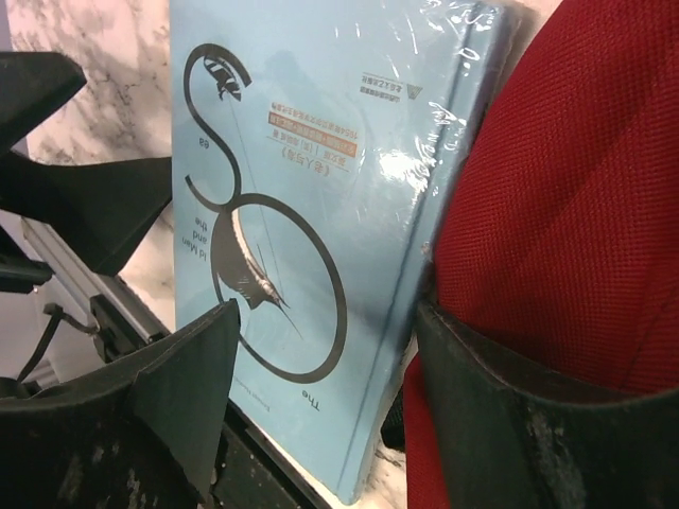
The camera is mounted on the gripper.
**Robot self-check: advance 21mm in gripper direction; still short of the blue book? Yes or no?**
yes

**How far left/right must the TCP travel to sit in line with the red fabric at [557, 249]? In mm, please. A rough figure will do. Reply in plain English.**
Measured left/right from the fingertips, the red fabric at [557, 249] sits 58mm right.

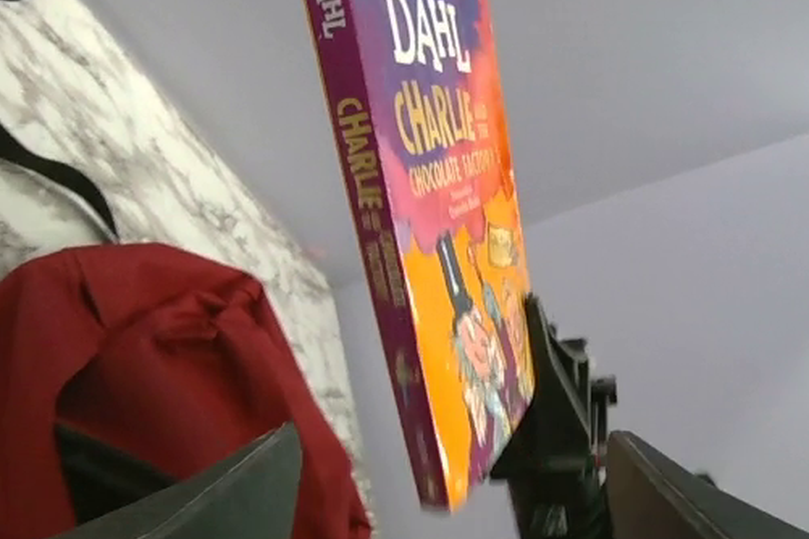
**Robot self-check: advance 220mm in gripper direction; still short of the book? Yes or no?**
no

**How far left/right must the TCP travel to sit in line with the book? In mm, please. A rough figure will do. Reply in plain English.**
Measured left/right from the fingertips, the book sits 14mm left.

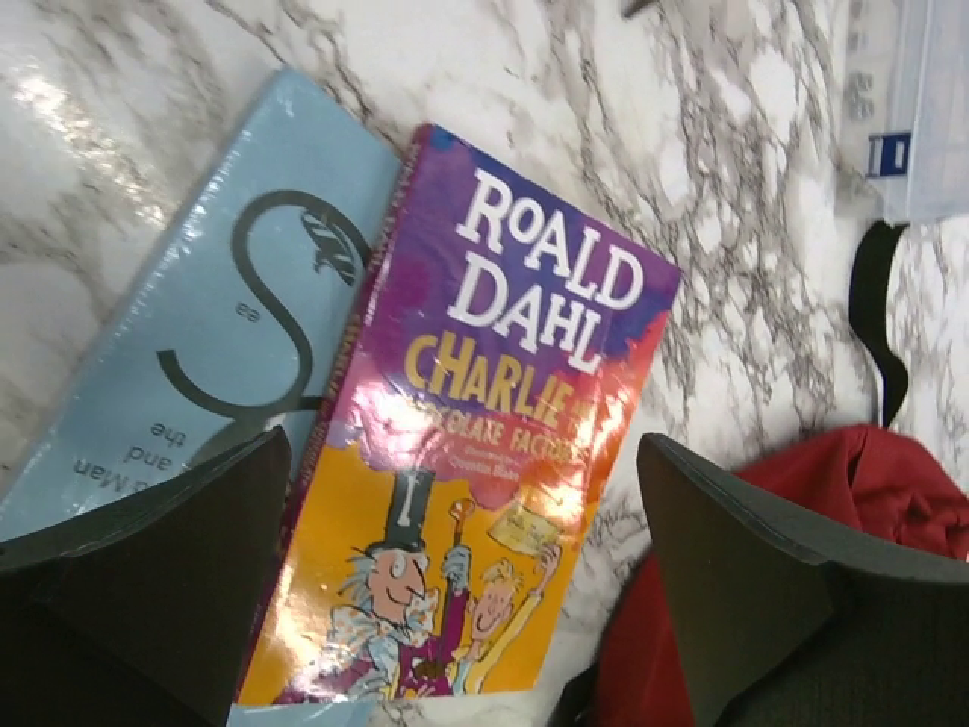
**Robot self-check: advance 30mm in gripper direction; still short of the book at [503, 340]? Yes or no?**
yes

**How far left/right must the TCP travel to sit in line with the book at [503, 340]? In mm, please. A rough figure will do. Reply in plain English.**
Measured left/right from the fingertips, the book at [503, 340] sits 12mm right.

